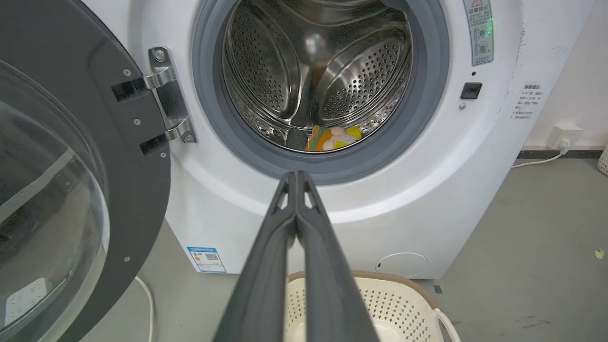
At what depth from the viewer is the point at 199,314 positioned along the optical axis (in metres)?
0.55

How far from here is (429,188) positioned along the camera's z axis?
38.4 centimetres

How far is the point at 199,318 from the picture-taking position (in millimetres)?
540

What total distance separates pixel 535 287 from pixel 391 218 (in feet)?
1.58

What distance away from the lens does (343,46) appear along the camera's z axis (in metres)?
0.63

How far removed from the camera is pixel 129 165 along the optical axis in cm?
28.9

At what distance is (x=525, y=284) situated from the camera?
55.4 cm

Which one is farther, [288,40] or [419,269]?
[288,40]

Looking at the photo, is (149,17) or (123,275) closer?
(149,17)

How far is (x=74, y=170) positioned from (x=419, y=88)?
425 mm

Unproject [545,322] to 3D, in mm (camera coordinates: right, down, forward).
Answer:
(550, 353, 479)

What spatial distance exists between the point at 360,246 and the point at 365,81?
459 mm

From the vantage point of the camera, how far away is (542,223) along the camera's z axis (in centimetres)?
68.9

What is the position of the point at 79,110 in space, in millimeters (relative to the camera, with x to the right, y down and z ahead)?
(-231, -58, 233)

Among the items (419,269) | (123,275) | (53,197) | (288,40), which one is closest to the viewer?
(53,197)

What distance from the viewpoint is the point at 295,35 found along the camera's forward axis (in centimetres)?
60.6

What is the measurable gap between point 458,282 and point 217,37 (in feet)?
2.41

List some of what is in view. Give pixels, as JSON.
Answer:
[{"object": "basket", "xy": [361, 275]}]
